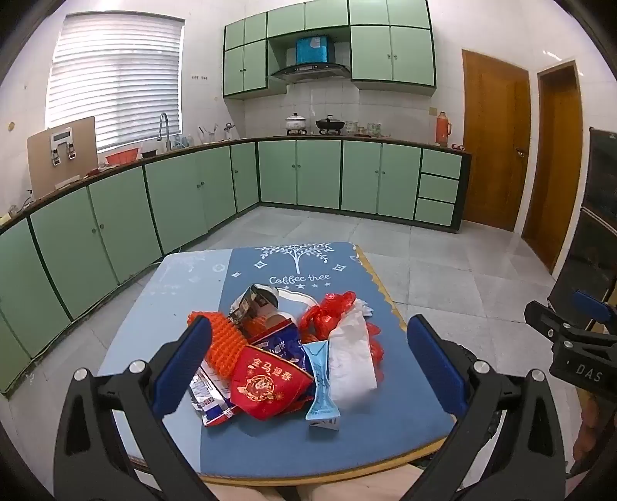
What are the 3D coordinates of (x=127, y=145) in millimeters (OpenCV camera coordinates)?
(-1552, -912, 1404)

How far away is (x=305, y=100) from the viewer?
2.38 metres

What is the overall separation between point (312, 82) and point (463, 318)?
2735 mm

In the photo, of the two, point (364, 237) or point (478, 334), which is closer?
point (478, 334)

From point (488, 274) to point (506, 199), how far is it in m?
1.39

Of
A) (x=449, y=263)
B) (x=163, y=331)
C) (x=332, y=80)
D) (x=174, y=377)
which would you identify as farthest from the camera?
(x=332, y=80)

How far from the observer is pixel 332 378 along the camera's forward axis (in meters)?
0.26

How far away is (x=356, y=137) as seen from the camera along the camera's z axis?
1.93 metres

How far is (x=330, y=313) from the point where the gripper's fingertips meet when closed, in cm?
23.7

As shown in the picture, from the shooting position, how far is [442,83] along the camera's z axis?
67.66 inches

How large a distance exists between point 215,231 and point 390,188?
5.359 ft

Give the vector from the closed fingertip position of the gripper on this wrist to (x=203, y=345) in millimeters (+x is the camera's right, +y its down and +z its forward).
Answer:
(-49, 8, -35)

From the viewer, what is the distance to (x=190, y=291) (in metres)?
0.47

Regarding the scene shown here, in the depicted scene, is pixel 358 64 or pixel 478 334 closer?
pixel 478 334

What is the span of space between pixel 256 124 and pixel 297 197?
1278 mm

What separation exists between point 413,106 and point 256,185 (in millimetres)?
1945

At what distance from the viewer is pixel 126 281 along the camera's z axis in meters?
1.24

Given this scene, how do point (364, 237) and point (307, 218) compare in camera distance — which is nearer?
point (364, 237)

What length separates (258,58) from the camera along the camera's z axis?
6.199 feet

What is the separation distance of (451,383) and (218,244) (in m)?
1.93

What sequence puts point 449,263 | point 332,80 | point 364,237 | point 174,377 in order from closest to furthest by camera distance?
point 174,377 < point 449,263 < point 364,237 < point 332,80

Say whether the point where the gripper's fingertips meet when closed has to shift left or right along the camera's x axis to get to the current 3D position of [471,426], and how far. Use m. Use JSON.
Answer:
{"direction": "right", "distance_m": 0.044}

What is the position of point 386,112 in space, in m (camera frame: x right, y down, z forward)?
(0.817, -1.510, 2.139)

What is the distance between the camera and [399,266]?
4.890 feet

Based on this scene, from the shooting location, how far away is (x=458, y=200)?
5.908 ft

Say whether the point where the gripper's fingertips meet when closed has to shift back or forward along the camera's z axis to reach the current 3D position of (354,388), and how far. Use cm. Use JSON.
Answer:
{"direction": "forward", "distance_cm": 11.3}

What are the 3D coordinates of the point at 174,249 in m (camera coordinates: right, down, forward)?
(-1.047, -0.026, 1.621)
